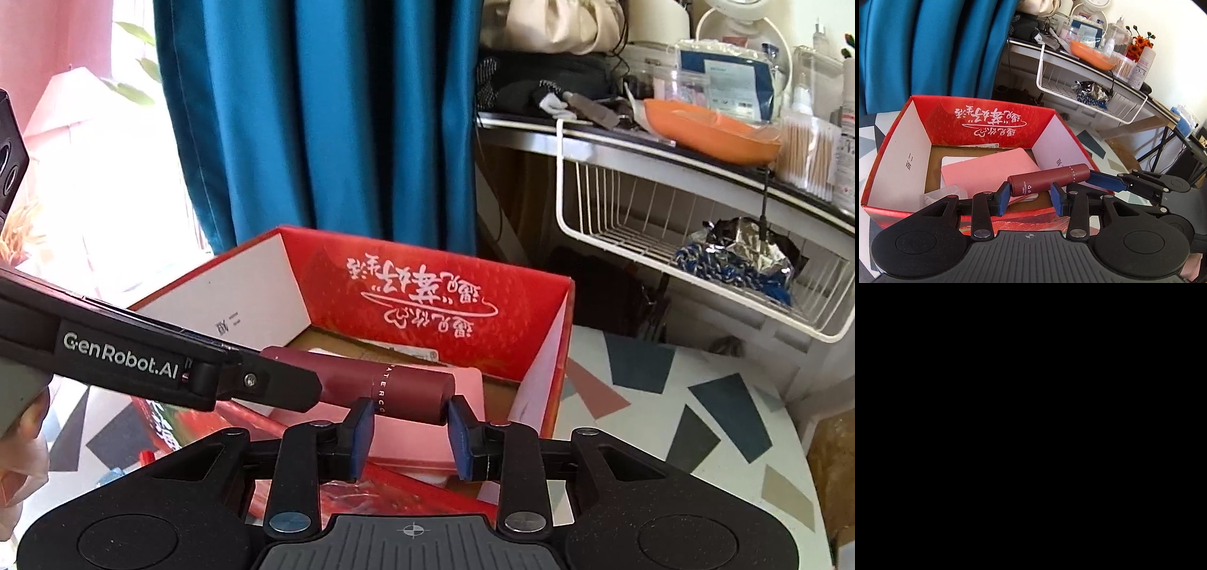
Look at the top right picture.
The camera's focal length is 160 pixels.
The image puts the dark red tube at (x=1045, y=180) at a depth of sixteen centimetres.
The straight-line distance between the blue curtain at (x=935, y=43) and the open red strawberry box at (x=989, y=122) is twenty-two centimetres.
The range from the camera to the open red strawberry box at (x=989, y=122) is thirty-two centimetres.
